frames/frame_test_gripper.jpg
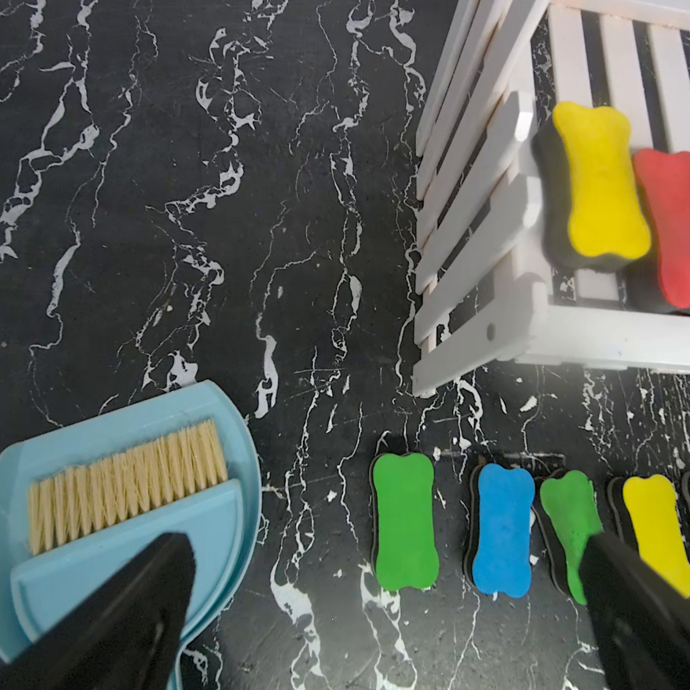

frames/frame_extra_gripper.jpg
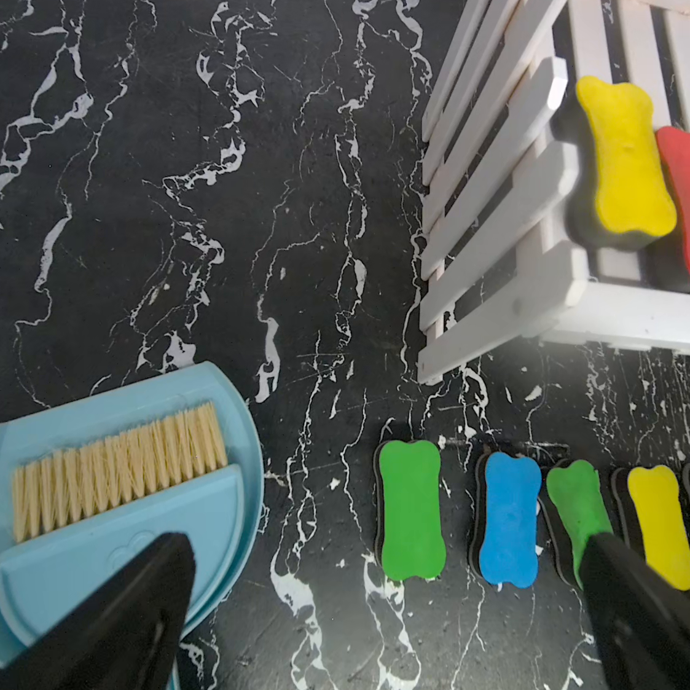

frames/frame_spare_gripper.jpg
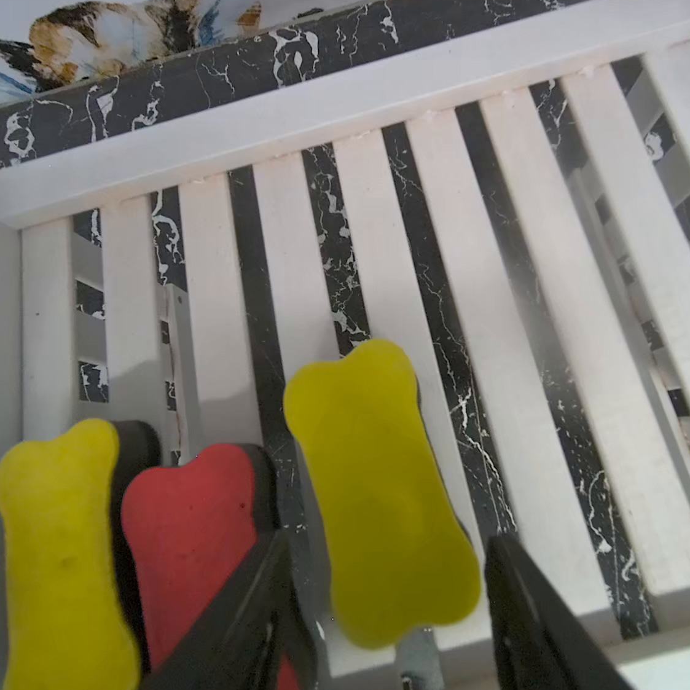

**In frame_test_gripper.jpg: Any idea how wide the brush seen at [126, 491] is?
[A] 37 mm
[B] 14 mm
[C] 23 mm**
A

